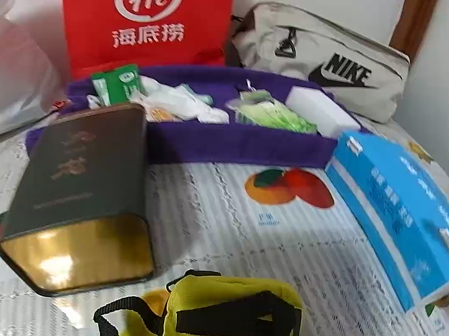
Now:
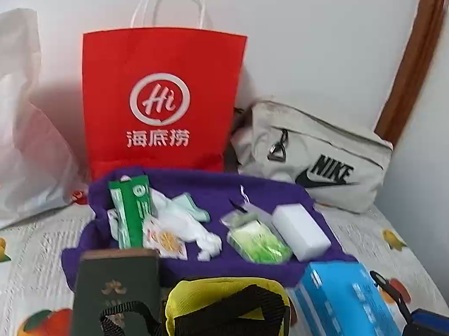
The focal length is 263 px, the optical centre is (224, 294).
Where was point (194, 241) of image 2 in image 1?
[194, 118]
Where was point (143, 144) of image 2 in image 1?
[132, 42]
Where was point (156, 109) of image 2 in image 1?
[145, 5]
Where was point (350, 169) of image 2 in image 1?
[368, 72]
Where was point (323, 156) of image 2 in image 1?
[337, 55]
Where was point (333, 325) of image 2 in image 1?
[386, 196]
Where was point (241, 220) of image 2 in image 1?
[251, 98]
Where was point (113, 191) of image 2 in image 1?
[96, 81]
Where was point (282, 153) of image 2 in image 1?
[291, 50]
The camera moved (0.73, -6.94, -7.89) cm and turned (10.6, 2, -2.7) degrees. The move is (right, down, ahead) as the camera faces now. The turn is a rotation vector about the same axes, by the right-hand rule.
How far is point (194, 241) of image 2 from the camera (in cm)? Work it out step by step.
In image 1: (194, 118)
Lens distortion: too large to triangulate
Depth by eye ≈ 34.0 cm
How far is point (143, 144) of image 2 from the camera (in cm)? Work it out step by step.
In image 1: (132, 42)
Lens distortion: too large to triangulate
Depth by eye ≈ 34.5 cm
